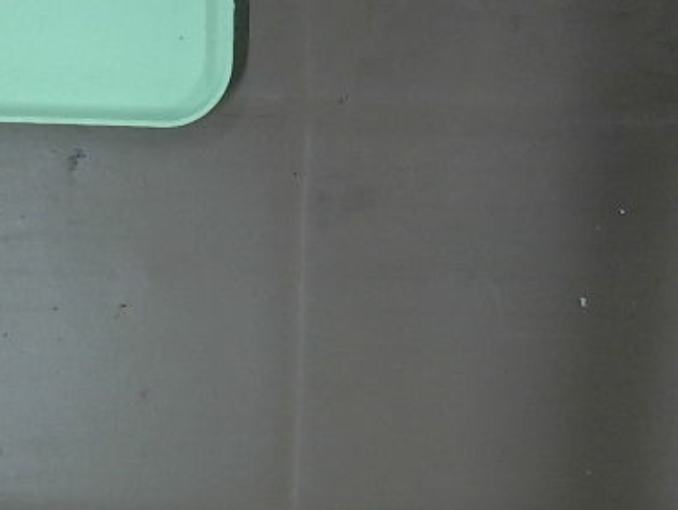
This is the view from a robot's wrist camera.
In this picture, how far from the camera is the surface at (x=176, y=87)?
Approx. 0.425 m

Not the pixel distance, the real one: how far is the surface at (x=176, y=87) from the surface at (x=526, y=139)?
Approx. 0.184 m

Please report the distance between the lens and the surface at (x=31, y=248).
Approx. 0.432 m

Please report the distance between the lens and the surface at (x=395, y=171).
Approx. 0.442 m

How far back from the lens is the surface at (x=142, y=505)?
Approx. 0.462 m

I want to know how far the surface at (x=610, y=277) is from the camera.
Approx. 0.461 m

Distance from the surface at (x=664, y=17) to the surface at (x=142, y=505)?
Approx. 0.382 m

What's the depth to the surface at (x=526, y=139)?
Approx. 0.445 m

